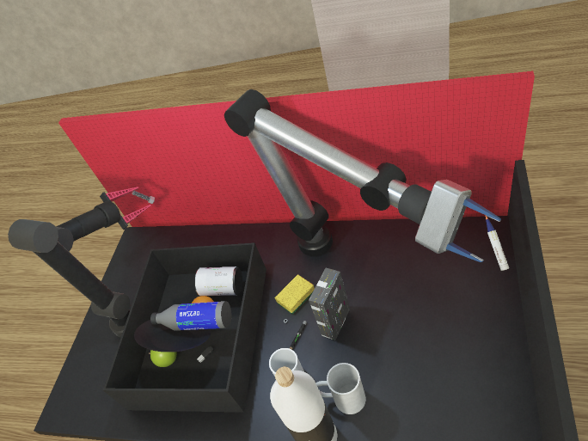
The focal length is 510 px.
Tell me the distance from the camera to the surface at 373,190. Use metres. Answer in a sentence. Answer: It's roughly 1.12 m from the lens.
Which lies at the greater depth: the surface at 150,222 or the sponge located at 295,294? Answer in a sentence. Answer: That would be the surface at 150,222.
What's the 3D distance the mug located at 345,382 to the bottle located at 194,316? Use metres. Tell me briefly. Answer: Around 0.38 m.
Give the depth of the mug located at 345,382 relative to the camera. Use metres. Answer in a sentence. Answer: I'd say 1.14 m.
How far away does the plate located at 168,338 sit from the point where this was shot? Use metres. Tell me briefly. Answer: 1.24 m or so.
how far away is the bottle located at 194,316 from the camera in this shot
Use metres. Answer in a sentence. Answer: Its depth is about 1.21 m.
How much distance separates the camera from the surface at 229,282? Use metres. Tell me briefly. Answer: Somewhere near 1.30 m.
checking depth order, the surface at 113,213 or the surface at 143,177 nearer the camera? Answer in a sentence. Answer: The surface at 113,213 is closest.
